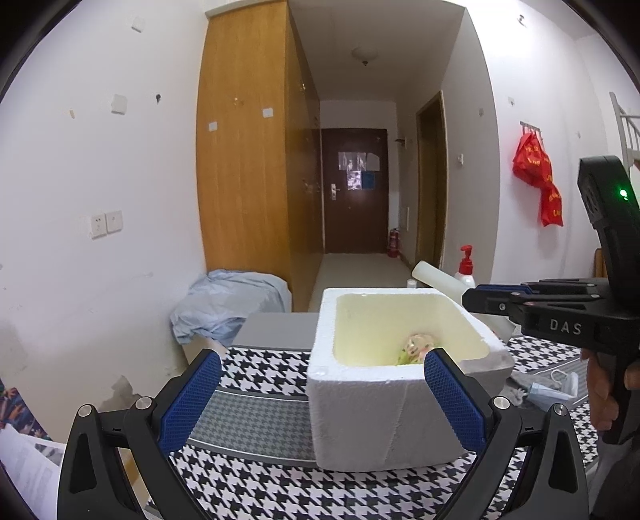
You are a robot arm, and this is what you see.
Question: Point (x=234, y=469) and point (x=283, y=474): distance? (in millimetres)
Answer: Measured in 3D, the distance from point (x=234, y=469) to point (x=283, y=474) is 61 mm.

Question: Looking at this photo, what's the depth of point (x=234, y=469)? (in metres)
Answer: The z-distance from the camera to point (x=234, y=469) is 0.219 m.

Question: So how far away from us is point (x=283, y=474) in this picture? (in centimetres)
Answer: Along the camera's viewing axis, point (x=283, y=474) is 22.0 cm out.

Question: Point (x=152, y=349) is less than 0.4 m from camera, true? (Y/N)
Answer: N

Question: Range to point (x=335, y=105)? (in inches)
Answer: The camera sees point (x=335, y=105) at a depth of 127.9 in.

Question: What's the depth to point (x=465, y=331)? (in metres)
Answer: The distance from the camera to point (x=465, y=331) is 0.232 m.

